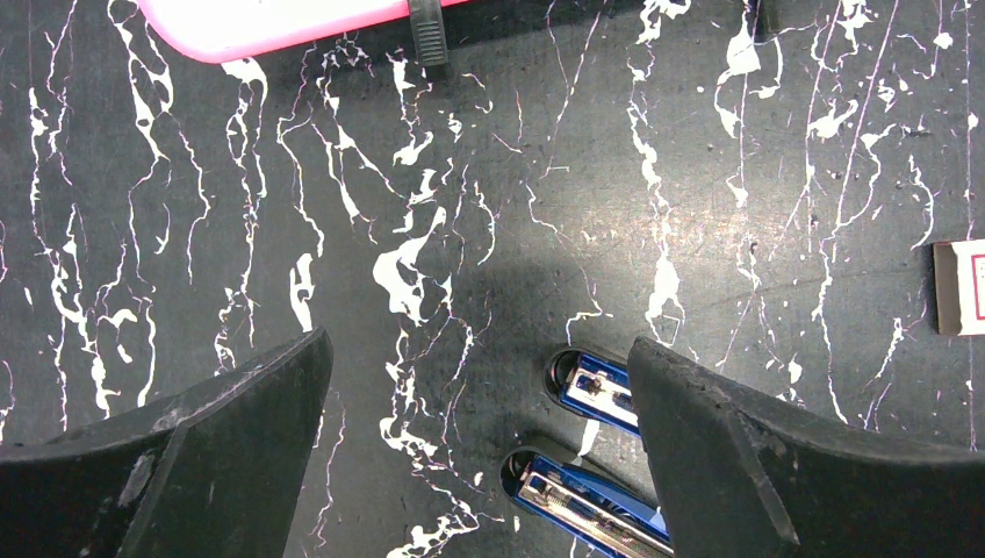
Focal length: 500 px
- Where's the small white staple box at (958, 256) relative to the claw, left or right? Reply in plain English.
- Aligning the TCP with the small white staple box requires a shift to the right.
- Please estimate how far the small white staple box lies ahead of the gripper tips along its pointing axis. Reply in plain English.
- Measured along the approach axis, the fingertips are short of the small white staple box by 5.5 cm.
